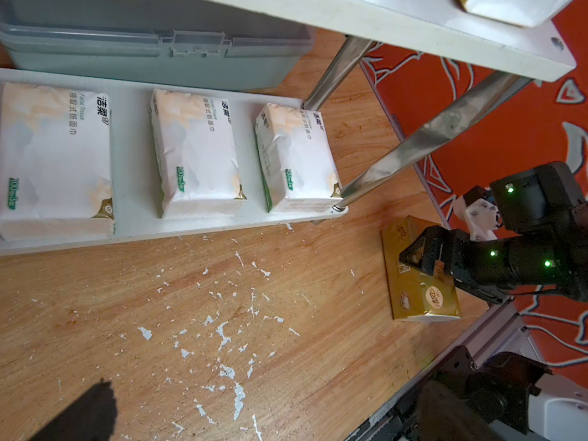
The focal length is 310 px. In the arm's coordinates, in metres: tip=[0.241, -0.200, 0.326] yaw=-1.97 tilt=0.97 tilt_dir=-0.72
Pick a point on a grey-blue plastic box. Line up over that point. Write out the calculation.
Grey-blue plastic box: at (141, 30)
Going straight down, the gripper lands at: (150, 379)
Error right in the picture ≈ -0.075 m
Error up in the picture ≈ 0.356 m
Picture right, in the arm's axes = (cos(yaw), sin(yaw)) = (cos(-1.97), sin(-1.97)) = (-0.389, -0.921)
Picture up, in the arm's axes = (-sin(yaw), cos(yaw)) = (0.921, -0.389)
Move = error right * picture right + error up * picture up = -0.075 * (-0.389, -0.921) + 0.356 * (0.921, -0.389) = (0.357, -0.069) m
Goal = tip + move = (0.241, -0.200) + (0.357, -0.069) = (0.598, -0.269) m
Distance to move = sqrt(0.357^2 + (-0.069)^2) = 0.364 m
Lined up before the move (within 0.02 m)? 0.364 >= 0.02, so no
